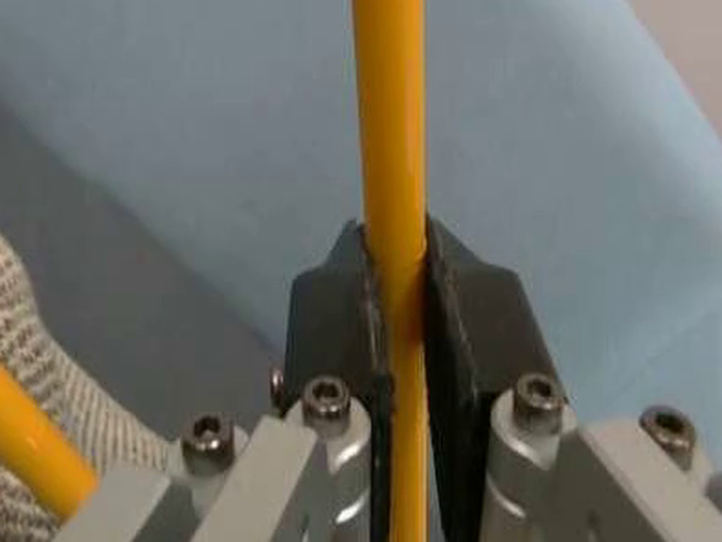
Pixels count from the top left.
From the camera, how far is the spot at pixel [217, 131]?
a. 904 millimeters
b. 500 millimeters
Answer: b. 500 millimeters
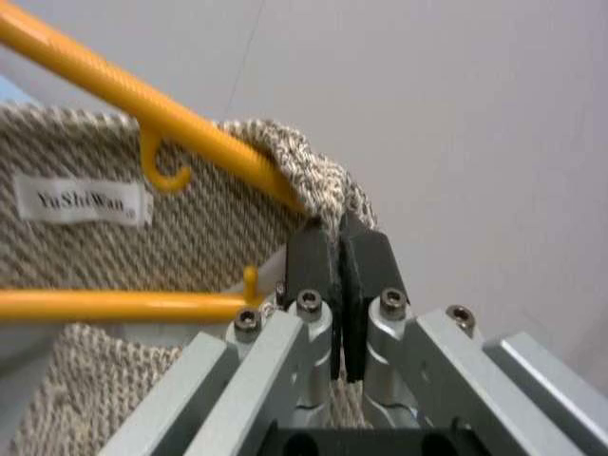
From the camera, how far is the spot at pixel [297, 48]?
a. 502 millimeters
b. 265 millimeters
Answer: a. 502 millimeters
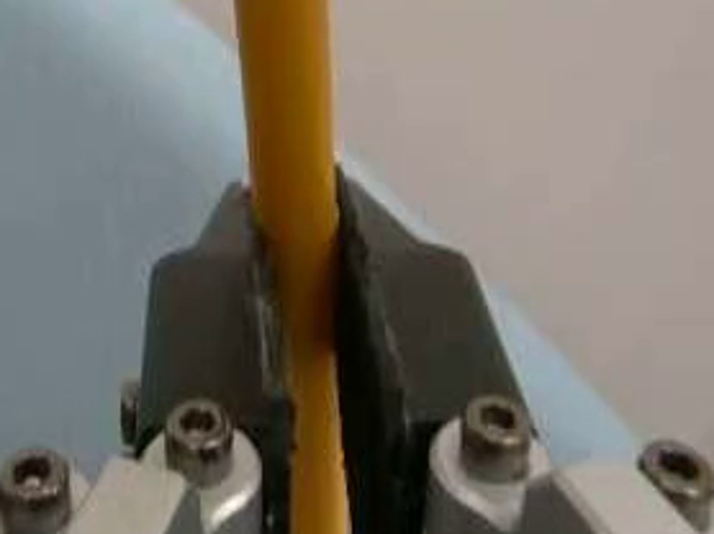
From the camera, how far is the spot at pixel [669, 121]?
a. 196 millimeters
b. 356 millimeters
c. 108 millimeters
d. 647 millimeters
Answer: d. 647 millimeters
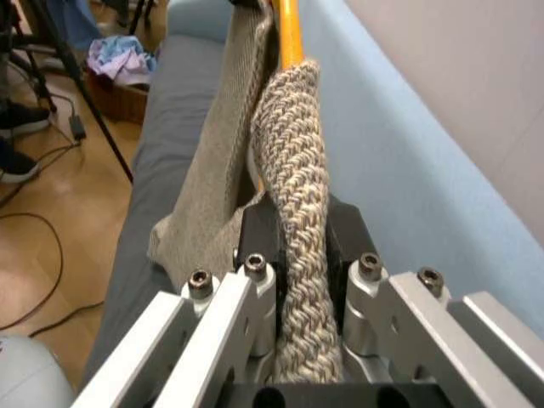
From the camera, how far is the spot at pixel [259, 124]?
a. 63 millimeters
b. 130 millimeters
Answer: b. 130 millimeters
